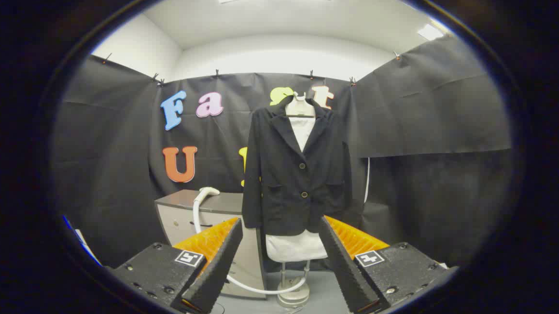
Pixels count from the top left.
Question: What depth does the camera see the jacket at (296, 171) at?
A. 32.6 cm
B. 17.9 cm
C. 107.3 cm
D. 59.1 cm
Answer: D

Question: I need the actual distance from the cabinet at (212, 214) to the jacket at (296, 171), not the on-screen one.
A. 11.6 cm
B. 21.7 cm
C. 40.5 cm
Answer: C

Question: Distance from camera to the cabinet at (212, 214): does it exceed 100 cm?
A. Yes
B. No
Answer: B

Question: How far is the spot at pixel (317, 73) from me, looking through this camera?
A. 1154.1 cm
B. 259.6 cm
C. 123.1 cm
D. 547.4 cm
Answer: C

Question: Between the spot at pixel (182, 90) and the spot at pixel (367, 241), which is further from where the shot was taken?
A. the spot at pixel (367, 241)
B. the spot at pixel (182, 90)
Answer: B

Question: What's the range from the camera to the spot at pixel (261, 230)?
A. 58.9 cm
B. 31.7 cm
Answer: A

